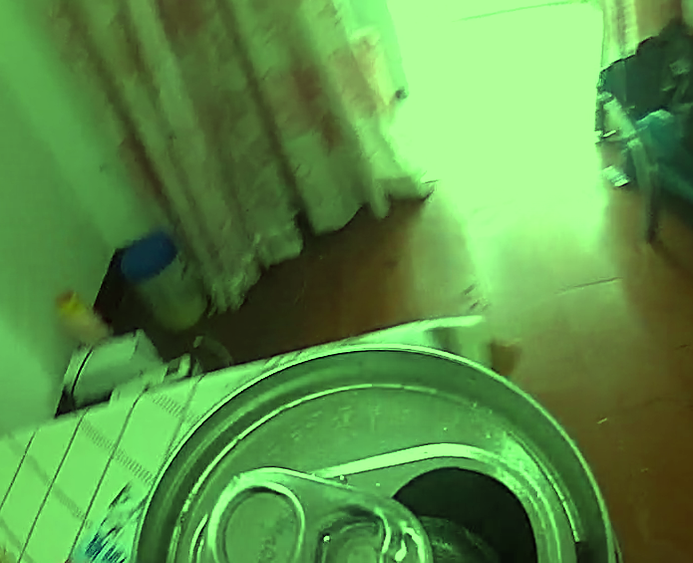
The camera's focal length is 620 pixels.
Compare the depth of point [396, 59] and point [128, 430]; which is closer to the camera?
Point [128, 430]
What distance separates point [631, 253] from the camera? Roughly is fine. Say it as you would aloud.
One hundred eight centimetres
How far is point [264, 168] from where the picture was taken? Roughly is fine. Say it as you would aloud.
One hundred twenty-eight centimetres
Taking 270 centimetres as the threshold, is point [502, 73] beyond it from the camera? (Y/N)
N
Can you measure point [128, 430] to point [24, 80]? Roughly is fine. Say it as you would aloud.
One hundred twelve centimetres
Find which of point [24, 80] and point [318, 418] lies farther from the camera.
Point [24, 80]
